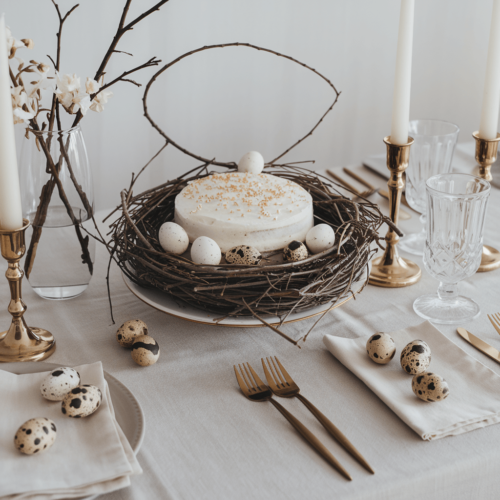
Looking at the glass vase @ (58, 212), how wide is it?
8.3 centimetres

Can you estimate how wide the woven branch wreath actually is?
31.0 centimetres

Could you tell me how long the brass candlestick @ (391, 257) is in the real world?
19.1 centimetres

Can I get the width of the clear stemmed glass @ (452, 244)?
6.7 centimetres

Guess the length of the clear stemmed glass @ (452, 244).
18.1 centimetres

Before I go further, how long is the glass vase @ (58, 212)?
20.1 centimetres

